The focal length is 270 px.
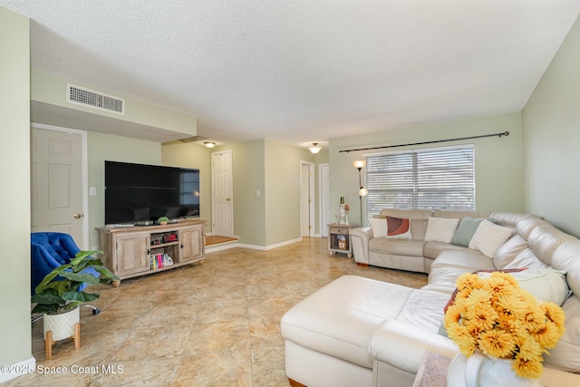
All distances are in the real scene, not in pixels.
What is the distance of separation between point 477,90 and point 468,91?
95mm

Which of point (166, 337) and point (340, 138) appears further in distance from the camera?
point (340, 138)

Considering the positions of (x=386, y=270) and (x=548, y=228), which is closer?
(x=548, y=228)

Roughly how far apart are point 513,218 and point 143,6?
4291mm

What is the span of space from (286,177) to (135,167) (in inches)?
127

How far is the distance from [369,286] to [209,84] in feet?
8.49

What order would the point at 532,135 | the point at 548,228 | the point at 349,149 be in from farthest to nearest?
the point at 349,149
the point at 532,135
the point at 548,228

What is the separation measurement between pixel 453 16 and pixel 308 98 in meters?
1.77

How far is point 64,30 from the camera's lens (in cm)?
197

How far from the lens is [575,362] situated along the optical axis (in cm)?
93

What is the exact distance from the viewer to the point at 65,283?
2119mm

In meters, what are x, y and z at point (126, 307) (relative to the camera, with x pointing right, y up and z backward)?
(-1.75, -1.22, -2.85)

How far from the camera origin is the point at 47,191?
3.46 metres

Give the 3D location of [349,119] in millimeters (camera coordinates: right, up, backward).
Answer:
(961, 1203, -4301)

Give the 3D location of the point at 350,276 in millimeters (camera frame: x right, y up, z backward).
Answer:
(526, -727, -2316)

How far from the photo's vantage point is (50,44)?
2158 millimetres

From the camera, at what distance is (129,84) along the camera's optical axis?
115 inches

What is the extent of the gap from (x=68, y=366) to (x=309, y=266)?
3137mm

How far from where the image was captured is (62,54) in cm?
230

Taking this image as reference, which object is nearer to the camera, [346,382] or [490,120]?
[346,382]

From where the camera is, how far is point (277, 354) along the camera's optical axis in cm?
198

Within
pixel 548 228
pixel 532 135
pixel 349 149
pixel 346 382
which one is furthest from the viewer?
pixel 349 149

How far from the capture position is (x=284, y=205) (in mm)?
6238
